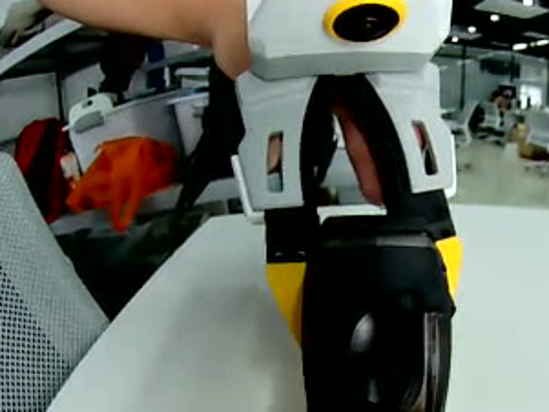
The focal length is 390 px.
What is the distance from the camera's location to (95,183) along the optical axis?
1.03m

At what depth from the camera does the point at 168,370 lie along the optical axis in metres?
0.20

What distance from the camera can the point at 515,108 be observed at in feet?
15.07

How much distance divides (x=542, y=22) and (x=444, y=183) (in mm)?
5927

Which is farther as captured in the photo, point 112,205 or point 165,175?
point 165,175

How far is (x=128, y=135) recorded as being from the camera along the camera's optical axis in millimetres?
1120

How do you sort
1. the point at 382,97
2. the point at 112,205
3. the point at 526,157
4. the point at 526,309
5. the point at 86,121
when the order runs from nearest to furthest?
the point at 382,97 → the point at 526,309 → the point at 112,205 → the point at 86,121 → the point at 526,157

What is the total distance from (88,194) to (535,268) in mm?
1106

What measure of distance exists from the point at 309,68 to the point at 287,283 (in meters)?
0.09

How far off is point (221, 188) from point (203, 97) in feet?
1.12

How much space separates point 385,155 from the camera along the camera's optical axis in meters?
0.17

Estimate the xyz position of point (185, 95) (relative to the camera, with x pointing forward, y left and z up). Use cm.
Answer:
(123.3, 30.7, 37.3)

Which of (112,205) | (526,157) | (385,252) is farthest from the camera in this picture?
(526,157)

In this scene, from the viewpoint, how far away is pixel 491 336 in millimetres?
185

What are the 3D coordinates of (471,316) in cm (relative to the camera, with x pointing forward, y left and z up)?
(20.8, -12.0, -6.5)

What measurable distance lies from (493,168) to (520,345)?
4.24 meters

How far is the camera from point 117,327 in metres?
0.26

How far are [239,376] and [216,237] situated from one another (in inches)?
8.97

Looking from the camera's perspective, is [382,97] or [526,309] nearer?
[382,97]

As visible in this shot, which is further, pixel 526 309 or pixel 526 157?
pixel 526 157

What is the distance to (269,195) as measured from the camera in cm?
16.8

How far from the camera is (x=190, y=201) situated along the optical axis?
1.01 m

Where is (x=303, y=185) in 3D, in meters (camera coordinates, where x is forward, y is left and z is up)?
(0.170, -0.012, 0.009)
